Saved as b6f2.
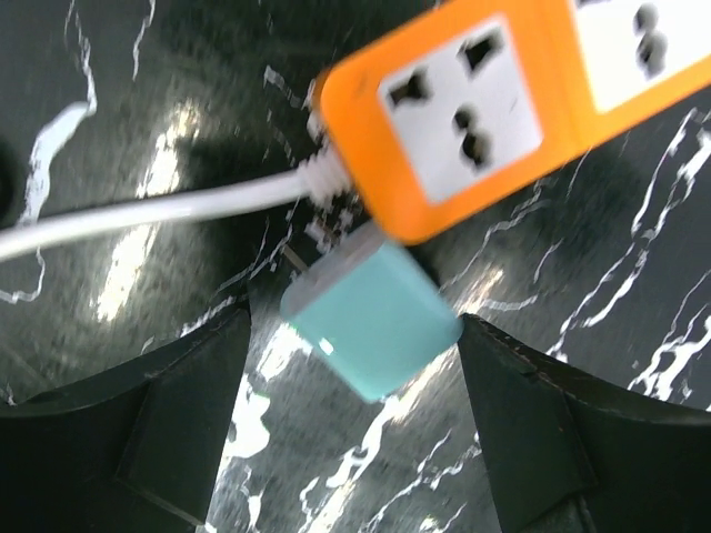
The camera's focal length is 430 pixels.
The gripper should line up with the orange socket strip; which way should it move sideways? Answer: Right.
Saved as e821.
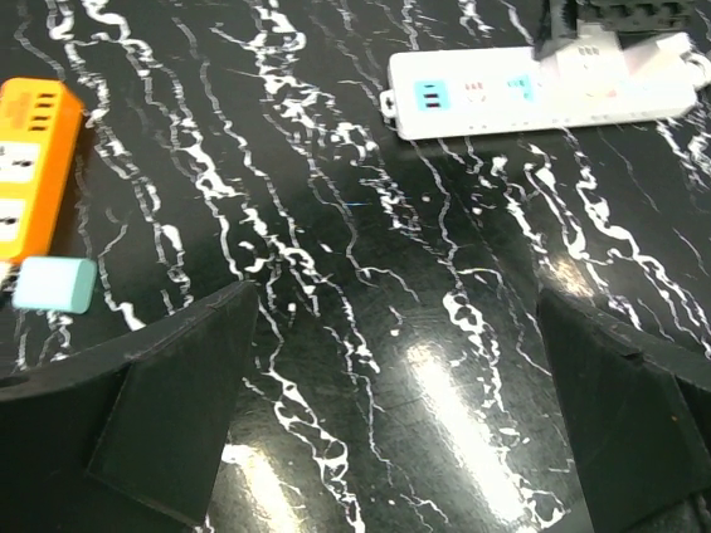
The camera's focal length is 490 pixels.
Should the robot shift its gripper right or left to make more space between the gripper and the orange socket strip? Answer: Right.
